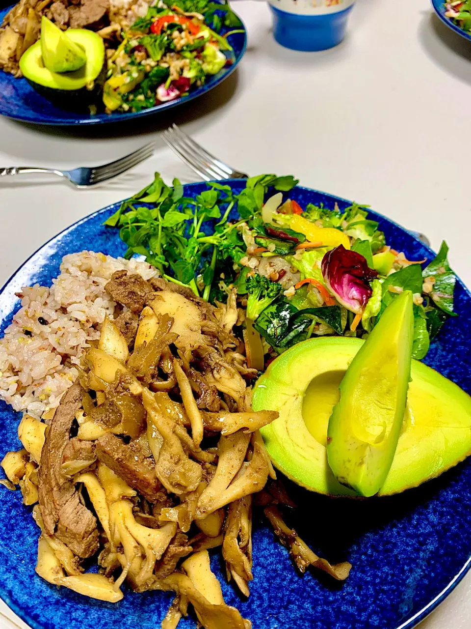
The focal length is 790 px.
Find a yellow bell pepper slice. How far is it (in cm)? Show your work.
Pixel: (319, 233)
Edges: (291, 221), (349, 244)
Apparent size = √((349 - 291)² + (244 - 221)²) = 62 px
True size ≈ 3.7 cm
Depth = focal length × true size / apparent size = 790 × 3.7 / 62 = 47.1 cm
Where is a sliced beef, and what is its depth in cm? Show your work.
Pixel: (62, 487)
Edges: (69, 388), (75, 554)
Apparent size = √((75 - 69)² + (554 - 388)²) = 166 px
True size ≈ 7.6 cm
Depth = focal length × true size / apparent size = 790 × 7.6 / 166 = 36.2 cm
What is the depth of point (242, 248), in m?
0.472
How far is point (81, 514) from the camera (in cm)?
36.4
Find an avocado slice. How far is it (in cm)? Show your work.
Pixel: (372, 402)
Edges: (352, 487), (404, 291)
Apparent size = √((404 - 352)² + (487 - 291)²) = 203 px
True size ≈ 9.2 cm
Depth = focal length × true size / apparent size = 790 × 9.2 / 203 = 35.8 cm
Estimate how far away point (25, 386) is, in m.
0.419
